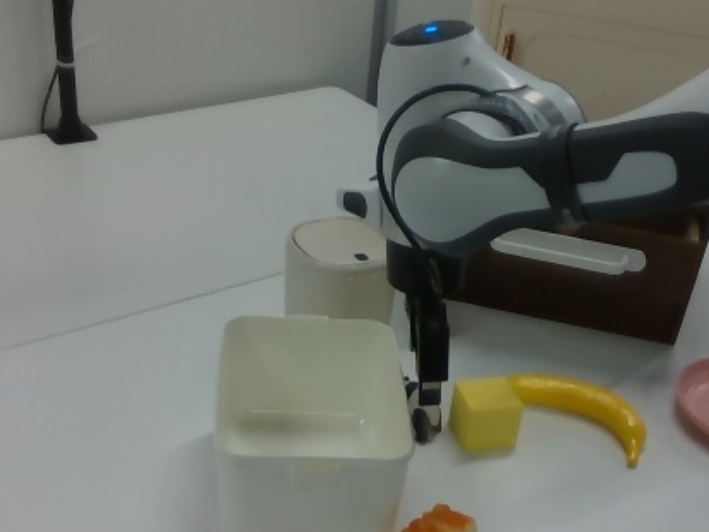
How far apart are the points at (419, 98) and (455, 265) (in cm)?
16.5
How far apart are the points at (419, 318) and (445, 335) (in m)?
0.04
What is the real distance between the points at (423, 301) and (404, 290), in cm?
1.9
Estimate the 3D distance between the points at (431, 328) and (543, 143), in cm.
26.6
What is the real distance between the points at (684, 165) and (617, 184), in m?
0.04
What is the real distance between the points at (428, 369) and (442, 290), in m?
0.07
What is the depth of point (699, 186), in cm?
65.5
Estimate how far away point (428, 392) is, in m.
0.98
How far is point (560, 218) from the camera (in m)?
0.71
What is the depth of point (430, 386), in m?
0.98
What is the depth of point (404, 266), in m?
0.93
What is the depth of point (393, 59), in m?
0.83
